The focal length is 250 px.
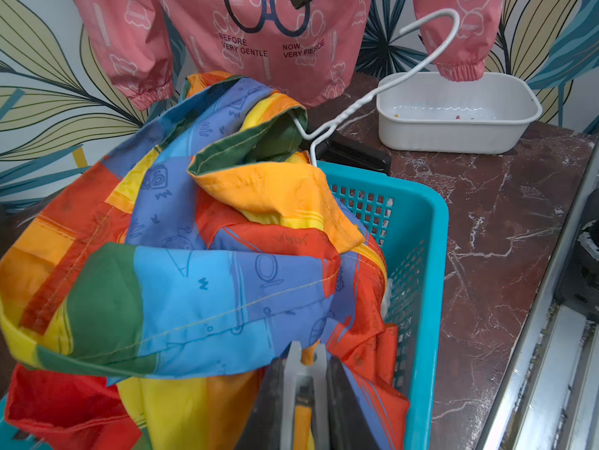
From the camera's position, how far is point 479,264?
0.309 meters

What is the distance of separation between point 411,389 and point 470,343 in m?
0.153

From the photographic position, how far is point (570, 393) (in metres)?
0.225

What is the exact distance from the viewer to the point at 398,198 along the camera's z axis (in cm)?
26.3

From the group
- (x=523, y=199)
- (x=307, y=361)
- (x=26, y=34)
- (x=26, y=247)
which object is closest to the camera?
(x=307, y=361)

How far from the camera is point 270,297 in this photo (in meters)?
0.133

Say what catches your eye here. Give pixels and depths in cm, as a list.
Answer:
- pale grey clothespin (295, 374): 7.6 cm

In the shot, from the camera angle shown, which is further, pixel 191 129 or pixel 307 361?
pixel 191 129

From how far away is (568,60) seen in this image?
43.9 centimetres

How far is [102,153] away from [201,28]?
389 mm

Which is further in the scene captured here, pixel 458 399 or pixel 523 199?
pixel 523 199

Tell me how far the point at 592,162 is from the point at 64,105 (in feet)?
3.032

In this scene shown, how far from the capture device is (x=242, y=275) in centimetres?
13.9

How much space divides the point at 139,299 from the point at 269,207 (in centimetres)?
8.6

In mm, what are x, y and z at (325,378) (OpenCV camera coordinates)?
(8, 44, 77)

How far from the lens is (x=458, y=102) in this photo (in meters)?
0.495

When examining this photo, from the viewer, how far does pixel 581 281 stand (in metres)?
0.272

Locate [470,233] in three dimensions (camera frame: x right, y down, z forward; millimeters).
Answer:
(233, 11, 336)
